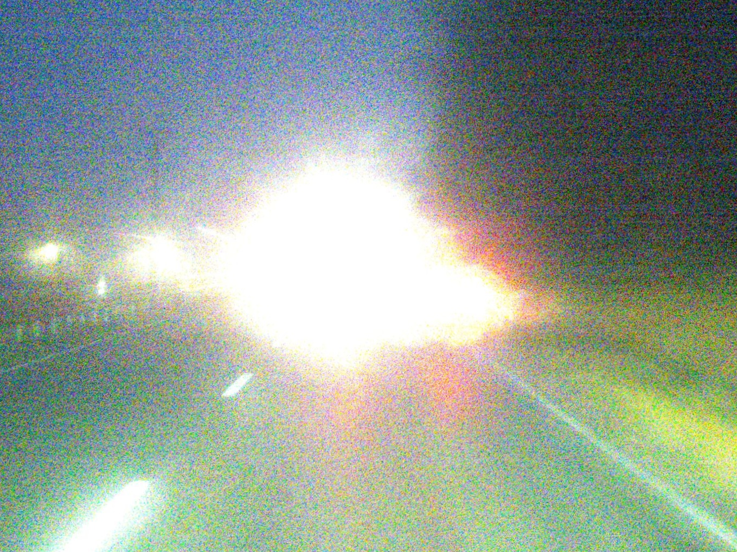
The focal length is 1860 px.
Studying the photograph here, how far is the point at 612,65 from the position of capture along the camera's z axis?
4531 cm

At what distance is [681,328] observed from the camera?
2659cm

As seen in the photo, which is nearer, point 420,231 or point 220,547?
point 220,547

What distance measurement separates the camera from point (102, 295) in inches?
1740

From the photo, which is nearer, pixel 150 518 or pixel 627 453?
pixel 150 518

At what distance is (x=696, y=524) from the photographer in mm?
10904

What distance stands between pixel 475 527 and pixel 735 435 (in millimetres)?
3090

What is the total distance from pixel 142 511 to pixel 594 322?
24.1 meters

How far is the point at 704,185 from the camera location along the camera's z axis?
138 ft

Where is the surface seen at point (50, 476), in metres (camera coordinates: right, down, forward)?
(-2.23, 1.40, 13.04)

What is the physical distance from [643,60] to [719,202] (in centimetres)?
688

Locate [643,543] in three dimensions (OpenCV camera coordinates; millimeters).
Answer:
(1560, 1507, 10498)

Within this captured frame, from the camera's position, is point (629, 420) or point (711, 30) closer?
point (629, 420)

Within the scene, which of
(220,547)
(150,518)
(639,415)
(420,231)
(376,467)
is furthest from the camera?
(420,231)

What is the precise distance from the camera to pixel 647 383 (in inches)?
781

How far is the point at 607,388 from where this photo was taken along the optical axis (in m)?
20.0

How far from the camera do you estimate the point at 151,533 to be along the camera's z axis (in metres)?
10.6

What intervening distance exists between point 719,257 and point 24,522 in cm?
3010

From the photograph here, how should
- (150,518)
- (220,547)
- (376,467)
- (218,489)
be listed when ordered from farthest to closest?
1. (376,467)
2. (218,489)
3. (150,518)
4. (220,547)

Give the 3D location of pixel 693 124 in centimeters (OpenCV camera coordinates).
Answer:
(729, -337, 4166)

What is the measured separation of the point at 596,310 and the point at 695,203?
679 centimetres

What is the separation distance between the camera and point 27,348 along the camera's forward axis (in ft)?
99.3

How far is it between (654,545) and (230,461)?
4743 millimetres
